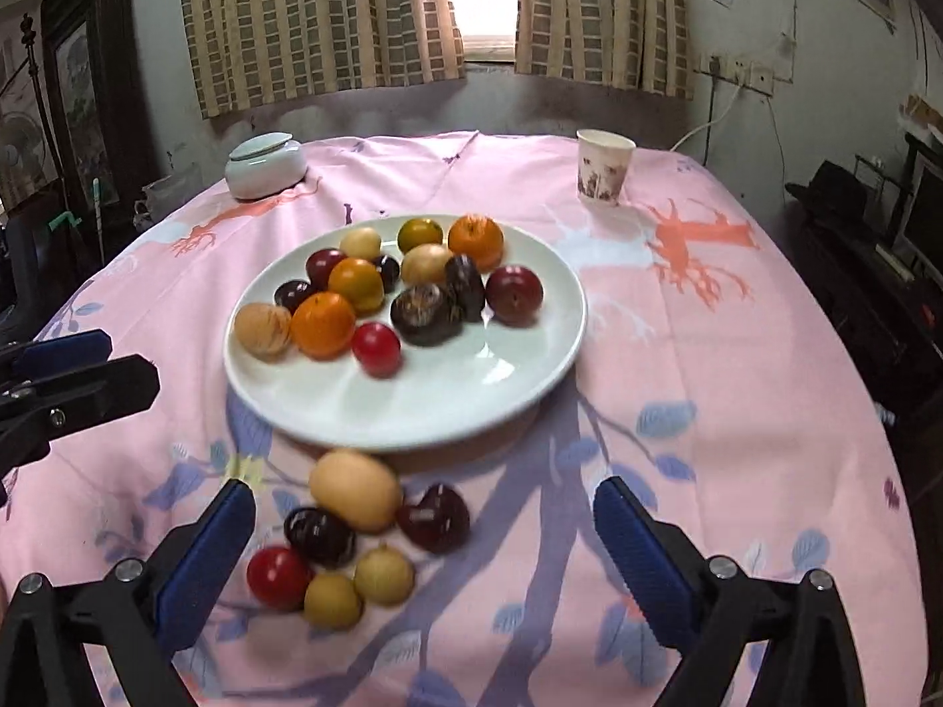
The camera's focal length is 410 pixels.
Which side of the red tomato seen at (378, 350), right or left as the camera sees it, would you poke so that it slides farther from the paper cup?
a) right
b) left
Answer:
a
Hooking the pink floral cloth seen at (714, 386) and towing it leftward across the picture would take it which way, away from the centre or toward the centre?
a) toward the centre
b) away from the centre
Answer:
a
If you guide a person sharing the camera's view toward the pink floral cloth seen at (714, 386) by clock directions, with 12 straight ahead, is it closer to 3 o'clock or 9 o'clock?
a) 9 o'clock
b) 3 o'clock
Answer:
b
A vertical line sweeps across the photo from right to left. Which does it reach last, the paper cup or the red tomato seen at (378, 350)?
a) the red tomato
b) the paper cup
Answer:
a
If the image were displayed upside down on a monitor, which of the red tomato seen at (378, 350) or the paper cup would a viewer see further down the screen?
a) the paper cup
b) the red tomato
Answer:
a
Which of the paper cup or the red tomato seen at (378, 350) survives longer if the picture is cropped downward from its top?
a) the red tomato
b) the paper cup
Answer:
a
